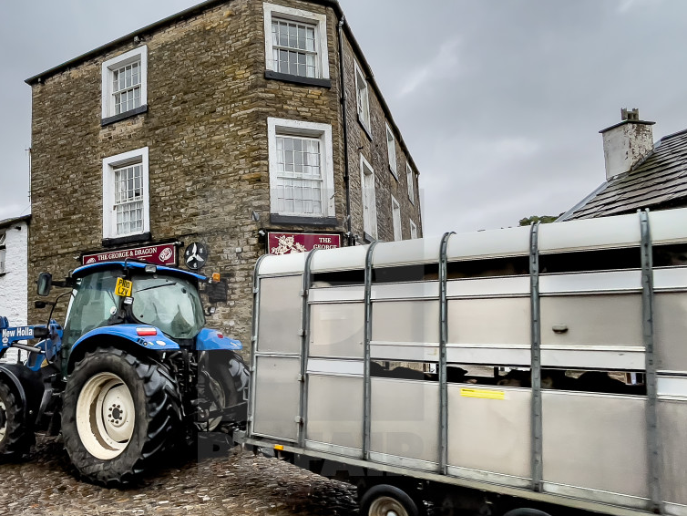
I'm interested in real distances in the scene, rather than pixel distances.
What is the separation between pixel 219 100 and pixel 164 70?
2.08 m

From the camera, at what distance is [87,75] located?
13530mm

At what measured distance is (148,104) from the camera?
40.6 ft

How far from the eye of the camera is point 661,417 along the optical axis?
9.57 feet

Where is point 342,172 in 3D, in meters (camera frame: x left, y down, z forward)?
(0.06, -1.96, 11.61)

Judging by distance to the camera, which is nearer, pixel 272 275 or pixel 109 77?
pixel 272 275

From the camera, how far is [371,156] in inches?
575

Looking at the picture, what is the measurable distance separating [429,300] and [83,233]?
38.6 ft

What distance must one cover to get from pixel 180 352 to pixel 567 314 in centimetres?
422

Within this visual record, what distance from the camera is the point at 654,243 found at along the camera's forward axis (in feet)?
10.0

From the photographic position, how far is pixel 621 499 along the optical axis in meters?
2.95

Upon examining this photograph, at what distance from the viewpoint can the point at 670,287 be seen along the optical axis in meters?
2.98

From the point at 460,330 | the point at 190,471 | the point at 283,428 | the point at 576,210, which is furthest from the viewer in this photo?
the point at 576,210

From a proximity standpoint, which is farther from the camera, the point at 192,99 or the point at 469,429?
the point at 192,99

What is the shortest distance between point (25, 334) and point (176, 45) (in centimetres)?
823

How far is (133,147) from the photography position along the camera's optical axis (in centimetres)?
1239

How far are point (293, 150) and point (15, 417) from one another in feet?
25.6

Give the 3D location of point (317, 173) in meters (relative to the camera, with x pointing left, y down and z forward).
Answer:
(0.63, -1.93, 11.54)

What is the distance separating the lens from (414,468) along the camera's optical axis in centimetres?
361

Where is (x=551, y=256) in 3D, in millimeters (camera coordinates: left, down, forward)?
(-1375, -2, 3395)

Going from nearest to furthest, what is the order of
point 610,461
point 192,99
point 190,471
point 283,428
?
point 610,461
point 283,428
point 190,471
point 192,99

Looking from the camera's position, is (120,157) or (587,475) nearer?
(587,475)

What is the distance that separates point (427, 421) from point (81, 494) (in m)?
3.91
